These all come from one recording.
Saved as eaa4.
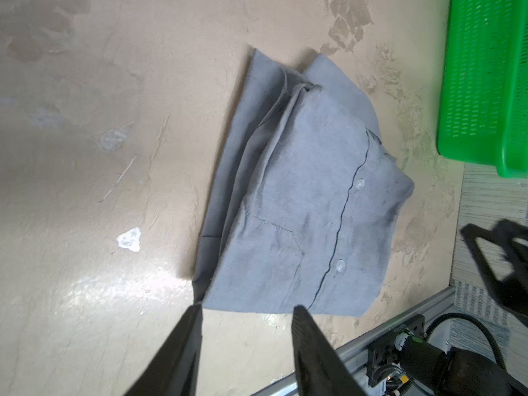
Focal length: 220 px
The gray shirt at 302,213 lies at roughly 0.222 meters from the camera.
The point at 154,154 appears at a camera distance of 0.166 meters.
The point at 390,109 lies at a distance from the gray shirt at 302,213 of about 0.254 meters.
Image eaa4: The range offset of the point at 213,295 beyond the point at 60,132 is 0.052 meters.
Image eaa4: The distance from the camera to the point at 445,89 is 0.448 meters.
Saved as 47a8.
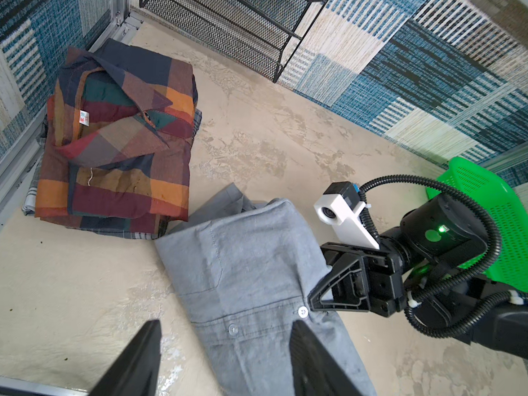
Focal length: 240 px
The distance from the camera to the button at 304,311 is 0.296 meters.
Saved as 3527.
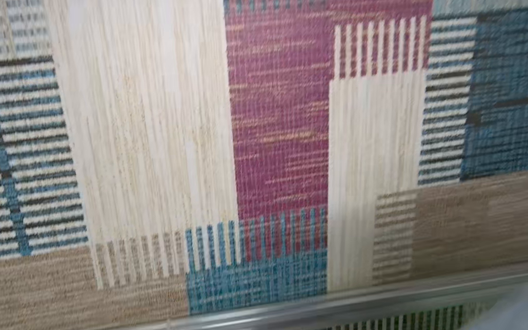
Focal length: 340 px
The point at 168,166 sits 0.424 meters from the camera.
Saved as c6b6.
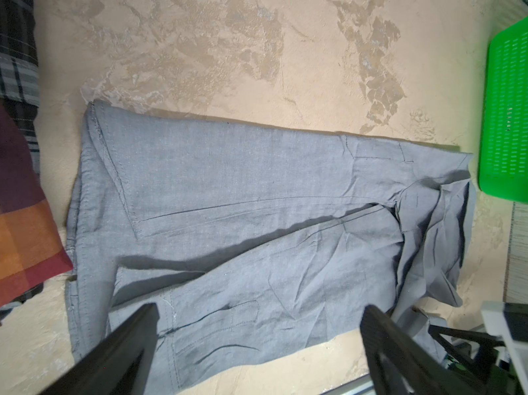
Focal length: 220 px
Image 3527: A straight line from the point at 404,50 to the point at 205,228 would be 0.341 meters long.
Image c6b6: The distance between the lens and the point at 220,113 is 0.237 meters.
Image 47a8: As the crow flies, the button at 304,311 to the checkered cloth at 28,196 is 0.383 meters.
